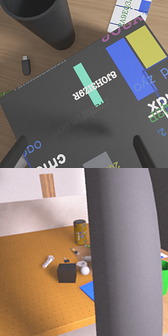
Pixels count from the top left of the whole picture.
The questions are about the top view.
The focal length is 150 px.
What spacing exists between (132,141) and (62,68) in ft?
0.359

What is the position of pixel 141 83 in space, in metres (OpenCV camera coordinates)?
(0.062, -0.001, 0.161)

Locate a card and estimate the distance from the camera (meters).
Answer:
[130, 7], 0.244 meters

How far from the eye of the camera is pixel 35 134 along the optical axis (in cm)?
17.1

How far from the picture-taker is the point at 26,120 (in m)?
0.174

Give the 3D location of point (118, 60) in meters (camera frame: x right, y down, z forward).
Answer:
(0.039, -0.026, 0.168)

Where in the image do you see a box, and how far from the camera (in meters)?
(110, 109), 0.162 meters

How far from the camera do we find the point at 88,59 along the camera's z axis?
6.81 inches

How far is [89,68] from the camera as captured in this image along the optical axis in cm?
17.1

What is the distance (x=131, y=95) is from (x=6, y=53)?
0.223 meters

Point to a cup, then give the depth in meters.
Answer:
(44,23), 0.156 meters

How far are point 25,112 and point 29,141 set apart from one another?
0.032 metres

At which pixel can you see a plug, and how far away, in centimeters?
(26, 66), 25.1 centimeters

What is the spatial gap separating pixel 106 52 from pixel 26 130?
0.127 meters

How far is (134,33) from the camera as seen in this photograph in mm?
169

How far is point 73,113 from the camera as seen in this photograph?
0.550 ft

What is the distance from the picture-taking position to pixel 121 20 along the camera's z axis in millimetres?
244

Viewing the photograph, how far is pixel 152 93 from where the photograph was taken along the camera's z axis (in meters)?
0.158
